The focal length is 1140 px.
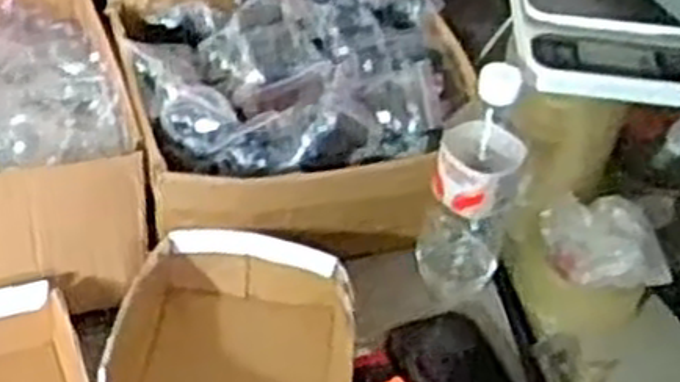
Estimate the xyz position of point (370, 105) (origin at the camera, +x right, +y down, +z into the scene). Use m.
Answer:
(0.026, -0.074, 0.981)

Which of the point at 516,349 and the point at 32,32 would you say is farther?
the point at 32,32

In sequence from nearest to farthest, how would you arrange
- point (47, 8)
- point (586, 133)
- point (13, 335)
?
point (13, 335)
point (586, 133)
point (47, 8)

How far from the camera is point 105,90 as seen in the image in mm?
991

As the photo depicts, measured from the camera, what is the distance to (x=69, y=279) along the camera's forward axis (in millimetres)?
899

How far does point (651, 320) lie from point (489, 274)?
141mm

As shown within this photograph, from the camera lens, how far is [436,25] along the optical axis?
1072 millimetres

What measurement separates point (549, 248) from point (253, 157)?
10.84 inches

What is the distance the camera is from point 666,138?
3.851 feet

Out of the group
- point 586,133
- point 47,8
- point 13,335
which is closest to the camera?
point 13,335

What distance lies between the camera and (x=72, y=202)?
0.896 meters

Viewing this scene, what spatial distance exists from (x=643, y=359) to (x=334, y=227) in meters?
0.292

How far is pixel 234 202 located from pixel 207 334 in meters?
0.114

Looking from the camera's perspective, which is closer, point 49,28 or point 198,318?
point 198,318

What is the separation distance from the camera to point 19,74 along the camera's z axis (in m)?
1.000

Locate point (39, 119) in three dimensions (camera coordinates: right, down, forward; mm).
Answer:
(-250, -60, 939)

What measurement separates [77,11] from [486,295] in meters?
0.476

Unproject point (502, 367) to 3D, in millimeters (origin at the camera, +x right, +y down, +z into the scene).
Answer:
(133, 145, 940)

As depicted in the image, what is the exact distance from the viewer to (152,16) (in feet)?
3.552

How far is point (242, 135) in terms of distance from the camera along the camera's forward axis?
924 mm

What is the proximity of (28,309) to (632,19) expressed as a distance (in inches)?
21.53

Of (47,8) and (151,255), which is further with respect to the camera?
(47,8)

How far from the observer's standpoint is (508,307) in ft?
3.216
